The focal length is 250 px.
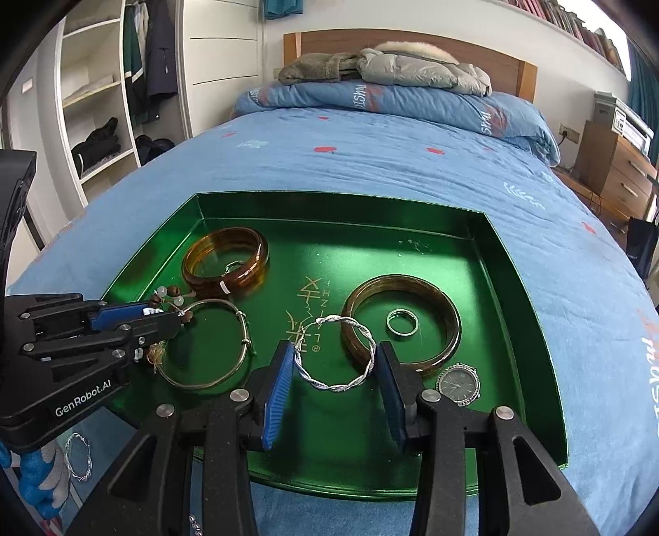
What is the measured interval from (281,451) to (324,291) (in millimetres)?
110

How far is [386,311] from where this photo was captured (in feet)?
0.544

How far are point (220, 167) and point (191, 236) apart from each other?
0.752ft

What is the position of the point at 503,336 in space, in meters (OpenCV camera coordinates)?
(0.118, 0.039, 0.148)

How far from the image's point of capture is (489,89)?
727mm

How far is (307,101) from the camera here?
935mm

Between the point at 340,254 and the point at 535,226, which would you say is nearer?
the point at 340,254

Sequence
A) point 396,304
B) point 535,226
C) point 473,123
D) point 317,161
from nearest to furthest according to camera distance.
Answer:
1. point 396,304
2. point 535,226
3. point 317,161
4. point 473,123

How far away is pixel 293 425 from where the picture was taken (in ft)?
0.373

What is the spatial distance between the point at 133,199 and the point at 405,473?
1.711 ft

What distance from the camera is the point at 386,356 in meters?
0.101

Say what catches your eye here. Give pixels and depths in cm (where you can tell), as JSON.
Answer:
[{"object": "green tray", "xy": [500, 268], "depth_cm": 17.1}, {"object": "twisted silver bangle", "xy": [342, 358]}, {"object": "thin metal bangle", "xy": [214, 302]}, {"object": "amber bangle", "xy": [247, 243]}]

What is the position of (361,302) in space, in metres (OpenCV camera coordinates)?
(0.017, 0.014, 0.166)

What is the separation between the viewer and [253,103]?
0.961 m

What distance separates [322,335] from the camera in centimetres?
15.3

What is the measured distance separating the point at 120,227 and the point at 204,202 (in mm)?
173

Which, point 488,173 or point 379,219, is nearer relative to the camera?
point 379,219

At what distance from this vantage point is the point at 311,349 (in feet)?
0.481
